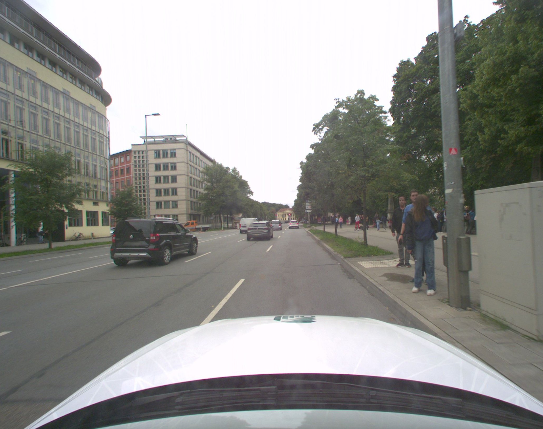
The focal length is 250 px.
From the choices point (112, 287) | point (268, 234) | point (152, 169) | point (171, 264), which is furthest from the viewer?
point (152, 169)

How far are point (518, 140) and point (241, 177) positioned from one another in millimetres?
72709

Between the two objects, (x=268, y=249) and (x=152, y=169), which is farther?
(x=152, y=169)

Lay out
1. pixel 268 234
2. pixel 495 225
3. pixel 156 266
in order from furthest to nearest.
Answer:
pixel 268 234, pixel 495 225, pixel 156 266

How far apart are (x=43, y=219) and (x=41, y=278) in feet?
44.0

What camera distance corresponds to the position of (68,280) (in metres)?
7.17

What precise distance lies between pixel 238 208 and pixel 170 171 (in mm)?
19120

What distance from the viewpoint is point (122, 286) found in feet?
21.0

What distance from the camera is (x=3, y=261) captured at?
1444 cm

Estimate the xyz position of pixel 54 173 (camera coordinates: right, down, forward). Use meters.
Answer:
(-14.14, -2.66, 18.03)

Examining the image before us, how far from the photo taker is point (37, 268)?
9981mm

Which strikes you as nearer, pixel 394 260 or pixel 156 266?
pixel 394 260

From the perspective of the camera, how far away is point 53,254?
1670 cm

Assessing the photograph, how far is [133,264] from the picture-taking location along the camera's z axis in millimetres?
9631

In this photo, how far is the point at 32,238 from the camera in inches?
1147

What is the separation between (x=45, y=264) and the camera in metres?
11.1

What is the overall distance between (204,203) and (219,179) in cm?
682

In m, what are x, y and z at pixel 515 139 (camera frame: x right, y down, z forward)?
(9.66, -2.90, 9.32)

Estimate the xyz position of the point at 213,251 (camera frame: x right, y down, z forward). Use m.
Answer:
(-2.75, 1.78, 12.64)

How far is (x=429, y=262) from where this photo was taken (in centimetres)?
421

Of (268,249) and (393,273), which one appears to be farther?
(268,249)

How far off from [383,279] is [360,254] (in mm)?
3382

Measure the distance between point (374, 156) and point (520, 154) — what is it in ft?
34.5
